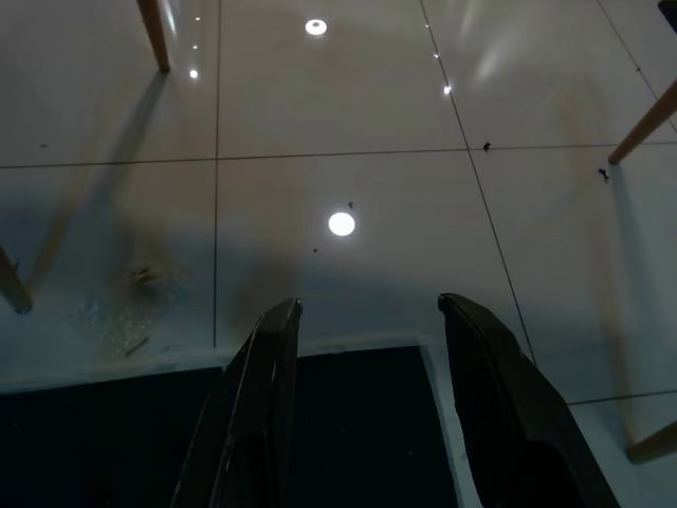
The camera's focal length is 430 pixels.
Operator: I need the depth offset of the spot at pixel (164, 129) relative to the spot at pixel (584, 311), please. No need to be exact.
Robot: 134 mm
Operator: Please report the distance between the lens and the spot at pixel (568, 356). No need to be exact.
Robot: 800 mm
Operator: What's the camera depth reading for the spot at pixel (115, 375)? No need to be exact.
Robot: 736 mm
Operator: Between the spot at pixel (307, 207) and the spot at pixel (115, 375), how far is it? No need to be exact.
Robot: 468 mm
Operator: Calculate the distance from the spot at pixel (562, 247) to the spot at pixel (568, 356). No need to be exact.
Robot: 228 mm
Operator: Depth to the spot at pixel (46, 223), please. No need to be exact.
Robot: 846 mm
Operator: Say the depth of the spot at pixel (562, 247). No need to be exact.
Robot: 897 mm
